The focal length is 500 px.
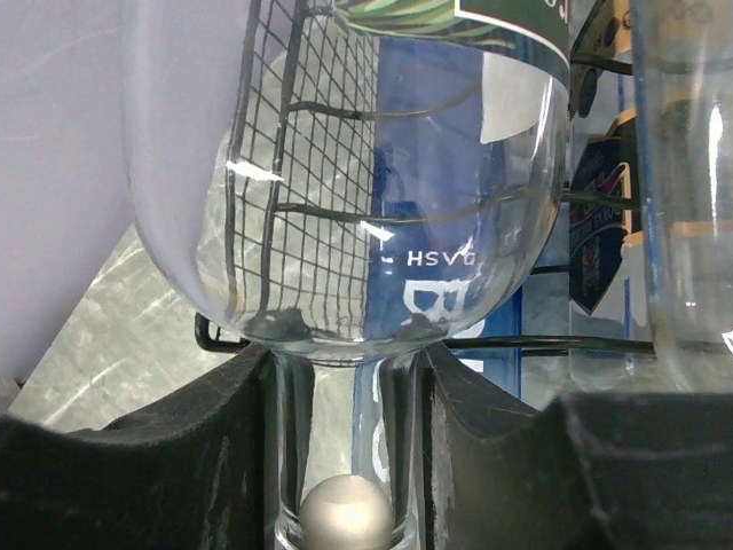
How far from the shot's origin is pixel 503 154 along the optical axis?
0.101 m

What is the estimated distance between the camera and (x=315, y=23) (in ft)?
0.299

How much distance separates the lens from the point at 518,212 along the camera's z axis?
10.5 cm

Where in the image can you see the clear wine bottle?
(348, 172)

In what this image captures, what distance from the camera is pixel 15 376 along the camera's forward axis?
0.391m

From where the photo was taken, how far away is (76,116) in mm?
321

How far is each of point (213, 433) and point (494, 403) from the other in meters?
0.046

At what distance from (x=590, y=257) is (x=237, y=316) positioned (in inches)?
5.59

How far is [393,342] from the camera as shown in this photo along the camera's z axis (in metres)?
0.104

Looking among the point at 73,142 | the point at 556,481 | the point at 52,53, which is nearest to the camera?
the point at 556,481

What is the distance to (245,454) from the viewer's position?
0.096m

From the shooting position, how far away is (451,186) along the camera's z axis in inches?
3.87

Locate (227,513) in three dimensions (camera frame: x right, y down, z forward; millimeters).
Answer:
(-24, 41, 84)

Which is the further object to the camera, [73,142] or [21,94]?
[73,142]

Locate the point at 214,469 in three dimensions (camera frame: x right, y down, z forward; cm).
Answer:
(-2.4, 3.0, 7.8)

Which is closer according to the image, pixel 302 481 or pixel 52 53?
pixel 302 481

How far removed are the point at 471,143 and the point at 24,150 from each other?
0.321 metres

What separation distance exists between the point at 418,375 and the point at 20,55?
30.4cm
